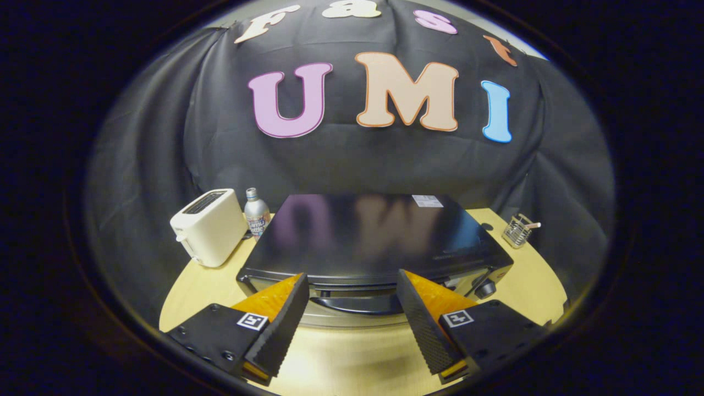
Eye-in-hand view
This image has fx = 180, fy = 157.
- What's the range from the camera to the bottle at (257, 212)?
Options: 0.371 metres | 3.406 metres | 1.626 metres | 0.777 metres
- 0.371 metres
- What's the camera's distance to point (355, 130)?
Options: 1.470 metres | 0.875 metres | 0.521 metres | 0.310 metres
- 0.521 metres
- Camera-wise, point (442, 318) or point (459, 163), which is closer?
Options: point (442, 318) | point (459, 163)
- point (442, 318)
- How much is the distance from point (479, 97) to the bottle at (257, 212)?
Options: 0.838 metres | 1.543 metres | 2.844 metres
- 0.838 metres
